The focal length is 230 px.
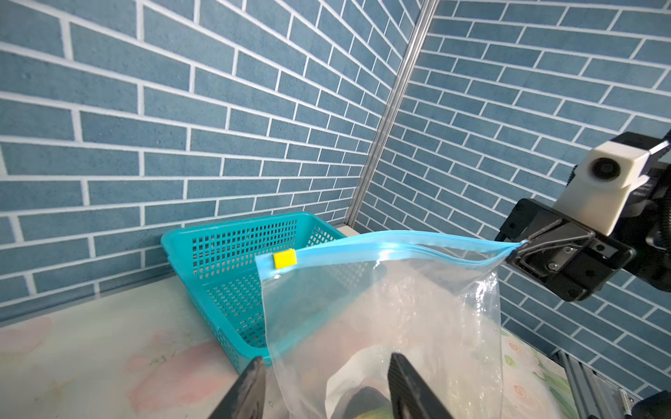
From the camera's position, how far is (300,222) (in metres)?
0.586

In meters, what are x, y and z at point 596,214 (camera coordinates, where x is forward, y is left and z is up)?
(0.219, -0.251, 0.013)

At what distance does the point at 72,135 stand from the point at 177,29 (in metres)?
0.177

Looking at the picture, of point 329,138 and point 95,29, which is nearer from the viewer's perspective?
point 95,29

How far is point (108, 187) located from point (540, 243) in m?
0.519

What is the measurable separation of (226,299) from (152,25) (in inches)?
15.05

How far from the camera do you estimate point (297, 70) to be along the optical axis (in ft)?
1.525

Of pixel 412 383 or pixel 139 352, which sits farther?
pixel 139 352

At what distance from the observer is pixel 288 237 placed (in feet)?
1.897

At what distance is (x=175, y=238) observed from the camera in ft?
1.225

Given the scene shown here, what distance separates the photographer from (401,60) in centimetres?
73.5

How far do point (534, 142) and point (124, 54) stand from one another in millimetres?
849

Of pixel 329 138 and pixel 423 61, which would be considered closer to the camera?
pixel 329 138

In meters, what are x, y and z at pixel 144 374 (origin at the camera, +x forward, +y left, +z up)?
(0.300, 0.233, -0.173)

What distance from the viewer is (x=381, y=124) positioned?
81.6cm

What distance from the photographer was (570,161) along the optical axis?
578 millimetres

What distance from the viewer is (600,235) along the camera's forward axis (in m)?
0.222

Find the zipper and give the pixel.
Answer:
[399, 242]
